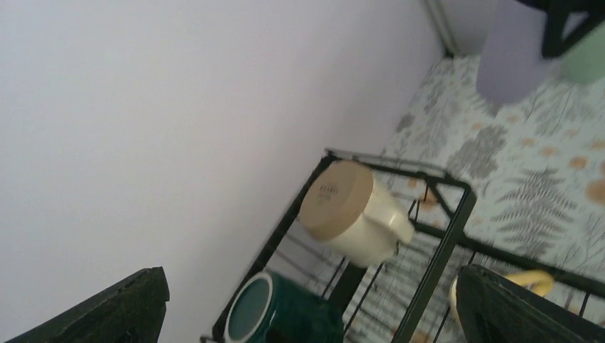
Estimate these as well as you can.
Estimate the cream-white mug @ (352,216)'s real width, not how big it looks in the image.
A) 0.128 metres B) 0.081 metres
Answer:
B
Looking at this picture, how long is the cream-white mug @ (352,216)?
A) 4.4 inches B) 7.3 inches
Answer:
A
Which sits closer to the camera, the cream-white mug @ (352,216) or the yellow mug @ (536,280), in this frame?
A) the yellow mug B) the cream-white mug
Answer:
B
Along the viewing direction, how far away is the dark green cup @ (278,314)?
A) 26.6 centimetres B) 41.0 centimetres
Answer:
A
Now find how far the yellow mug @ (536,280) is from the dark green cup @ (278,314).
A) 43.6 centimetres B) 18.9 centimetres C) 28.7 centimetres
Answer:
C
